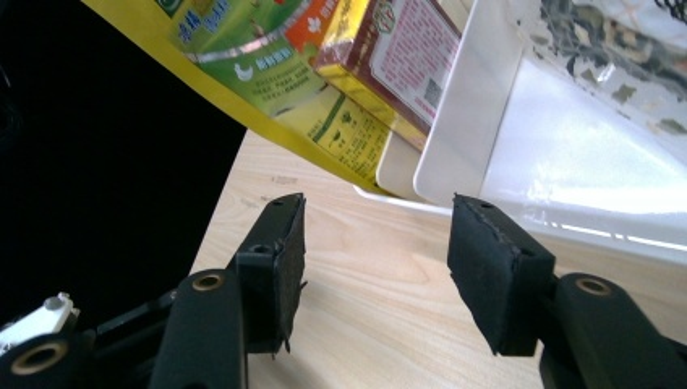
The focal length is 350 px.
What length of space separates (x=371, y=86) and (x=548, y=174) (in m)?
0.111

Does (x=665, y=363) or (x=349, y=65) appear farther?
(x=349, y=65)

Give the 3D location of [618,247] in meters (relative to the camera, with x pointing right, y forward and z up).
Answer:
(0.123, 0.156, -0.024)

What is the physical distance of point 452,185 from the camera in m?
0.190

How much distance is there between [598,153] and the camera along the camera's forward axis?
0.174m

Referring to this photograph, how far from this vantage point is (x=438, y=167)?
0.588ft

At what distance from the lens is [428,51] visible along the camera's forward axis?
0.167 metres

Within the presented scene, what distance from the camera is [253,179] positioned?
1.416ft

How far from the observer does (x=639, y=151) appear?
0.162 meters

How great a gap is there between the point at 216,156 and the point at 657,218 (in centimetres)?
101.4

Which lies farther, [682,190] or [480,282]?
[682,190]

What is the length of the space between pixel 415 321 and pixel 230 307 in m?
0.178

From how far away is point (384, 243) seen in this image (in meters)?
0.253

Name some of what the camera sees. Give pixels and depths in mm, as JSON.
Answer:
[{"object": "pouch", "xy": [268, 65], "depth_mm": 150}]

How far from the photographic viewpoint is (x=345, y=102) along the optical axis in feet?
0.572

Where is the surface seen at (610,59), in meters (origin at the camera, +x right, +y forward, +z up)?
(0.110, 0.145, 0.056)

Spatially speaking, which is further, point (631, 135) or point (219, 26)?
point (631, 135)

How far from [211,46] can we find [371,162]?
9.5 cm
